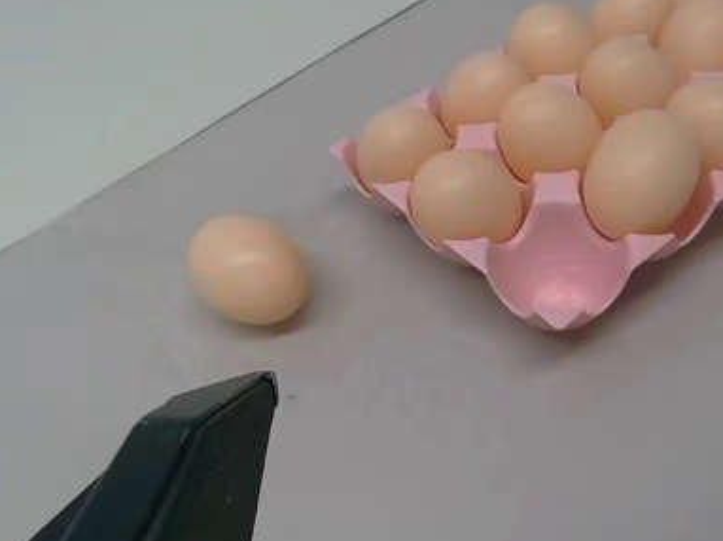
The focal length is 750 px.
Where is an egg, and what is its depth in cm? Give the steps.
Location: (246, 263)
Edges: (204, 224), (293, 312)
Span in pixels = √((293 - 204)² + (312 - 224)²) = 125 px
Actual span ≈ 4.4 cm
Distance = focal length · actual span / span in pixels = 750 · 4.4 / 125 = 26.4 cm
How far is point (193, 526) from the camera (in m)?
0.071
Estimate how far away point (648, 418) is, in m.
0.240
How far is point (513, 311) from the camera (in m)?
0.255
